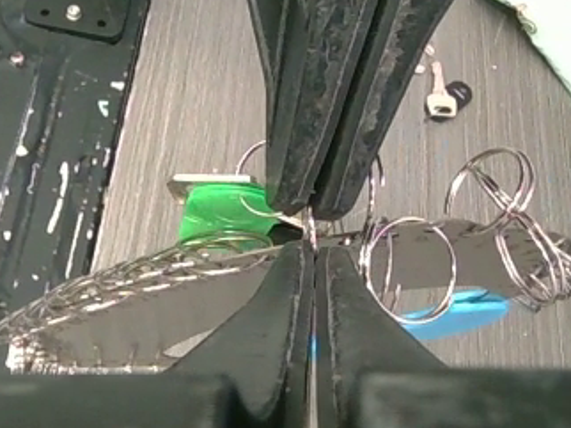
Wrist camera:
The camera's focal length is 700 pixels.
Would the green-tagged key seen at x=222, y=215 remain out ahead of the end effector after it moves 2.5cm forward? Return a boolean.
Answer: false
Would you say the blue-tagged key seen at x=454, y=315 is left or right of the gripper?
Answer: right
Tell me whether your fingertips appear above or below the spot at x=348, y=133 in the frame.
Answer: below
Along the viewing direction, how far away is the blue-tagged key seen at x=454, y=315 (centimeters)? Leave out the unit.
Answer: 16.5
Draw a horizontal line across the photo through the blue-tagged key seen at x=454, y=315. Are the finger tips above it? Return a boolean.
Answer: true
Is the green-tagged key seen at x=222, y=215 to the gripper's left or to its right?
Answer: left
